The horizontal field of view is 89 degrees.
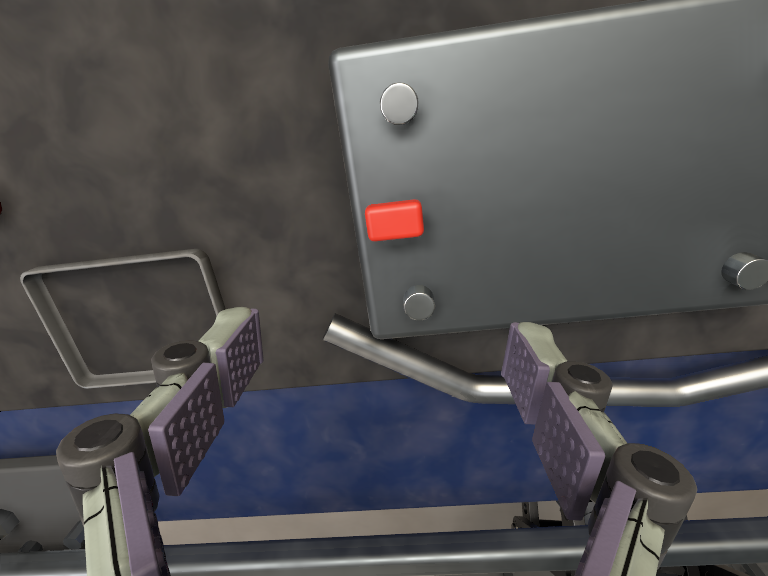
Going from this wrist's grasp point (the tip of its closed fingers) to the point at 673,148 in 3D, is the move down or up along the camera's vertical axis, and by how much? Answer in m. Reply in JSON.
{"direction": "up", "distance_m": 0.108}

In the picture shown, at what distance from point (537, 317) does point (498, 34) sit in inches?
7.29

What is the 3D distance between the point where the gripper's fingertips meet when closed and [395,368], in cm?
21.0

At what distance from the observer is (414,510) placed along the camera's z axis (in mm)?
1656

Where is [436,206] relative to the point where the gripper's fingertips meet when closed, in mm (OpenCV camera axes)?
(35, -77, 121)

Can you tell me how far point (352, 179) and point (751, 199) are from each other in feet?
0.84

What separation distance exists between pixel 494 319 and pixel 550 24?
186mm

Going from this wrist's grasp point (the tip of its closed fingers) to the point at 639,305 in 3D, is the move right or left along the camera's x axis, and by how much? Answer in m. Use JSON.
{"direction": "right", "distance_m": 0.185}

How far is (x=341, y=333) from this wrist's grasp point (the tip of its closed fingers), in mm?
195

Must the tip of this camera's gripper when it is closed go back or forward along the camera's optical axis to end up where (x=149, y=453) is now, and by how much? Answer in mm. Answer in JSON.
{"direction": "back", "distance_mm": 43}

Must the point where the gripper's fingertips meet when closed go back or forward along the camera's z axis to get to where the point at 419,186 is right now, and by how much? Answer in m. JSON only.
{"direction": "forward", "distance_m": 0.116}

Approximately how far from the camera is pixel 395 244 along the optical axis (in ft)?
0.89

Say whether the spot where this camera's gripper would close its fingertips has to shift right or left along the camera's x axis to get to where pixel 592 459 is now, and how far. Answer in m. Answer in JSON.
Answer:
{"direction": "right", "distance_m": 0.046}

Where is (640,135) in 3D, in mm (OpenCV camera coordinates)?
(156, -93, 237)

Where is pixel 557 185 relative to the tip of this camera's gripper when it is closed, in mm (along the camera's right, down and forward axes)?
(112, -89, 113)

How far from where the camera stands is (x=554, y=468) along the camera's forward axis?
0.10m

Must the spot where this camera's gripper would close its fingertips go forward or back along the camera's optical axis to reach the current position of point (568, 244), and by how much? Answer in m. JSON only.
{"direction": "forward", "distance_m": 0.128}

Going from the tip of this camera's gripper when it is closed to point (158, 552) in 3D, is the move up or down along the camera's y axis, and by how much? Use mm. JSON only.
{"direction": "down", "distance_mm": 20}

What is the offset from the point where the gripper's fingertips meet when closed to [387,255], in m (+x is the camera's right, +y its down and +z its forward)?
(0.003, -0.046, 0.136)

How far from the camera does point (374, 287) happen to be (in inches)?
11.21
